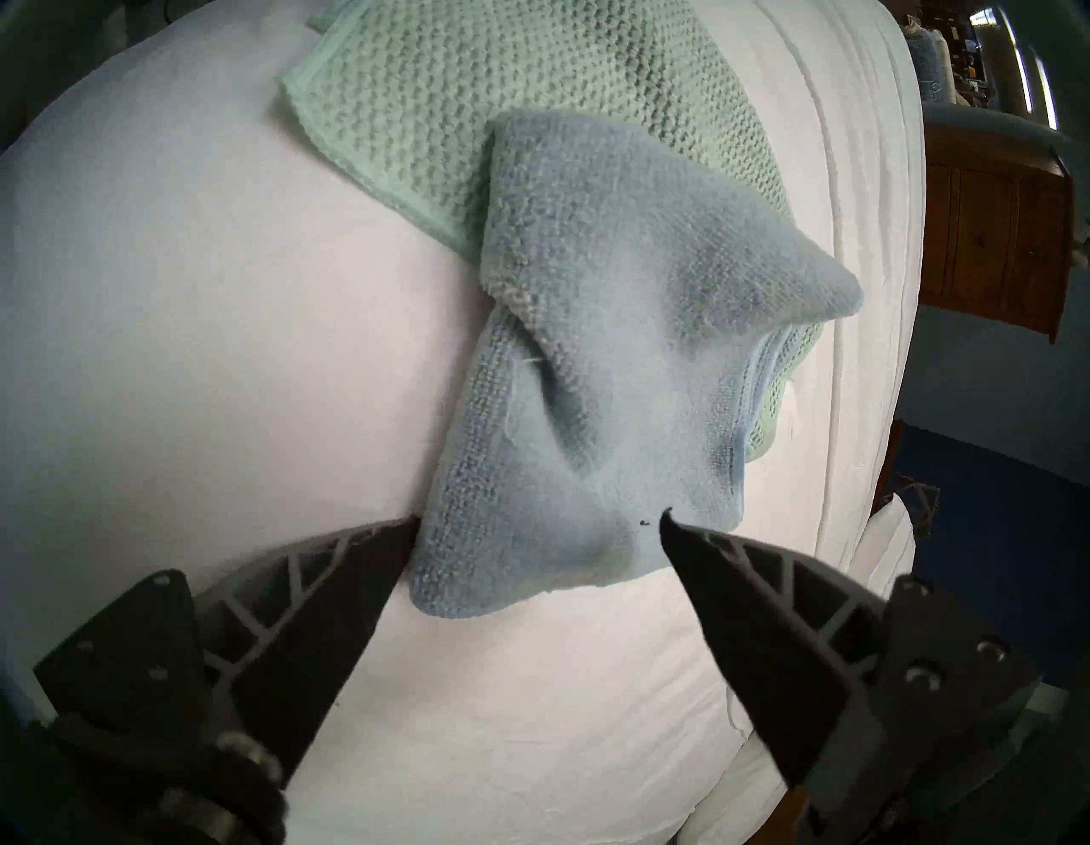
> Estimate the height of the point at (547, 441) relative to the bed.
1.7 cm
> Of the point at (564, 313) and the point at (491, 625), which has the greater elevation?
The point at (564, 313)
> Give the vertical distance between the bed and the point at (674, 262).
2.9 cm
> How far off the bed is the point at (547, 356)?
1.9 cm
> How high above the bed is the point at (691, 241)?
3.3 cm
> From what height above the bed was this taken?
9.9 cm
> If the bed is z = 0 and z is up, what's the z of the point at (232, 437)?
0.0 cm
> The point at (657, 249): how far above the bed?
2.7 cm
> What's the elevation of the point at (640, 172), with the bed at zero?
2.8 cm
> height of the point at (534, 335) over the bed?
1.9 cm
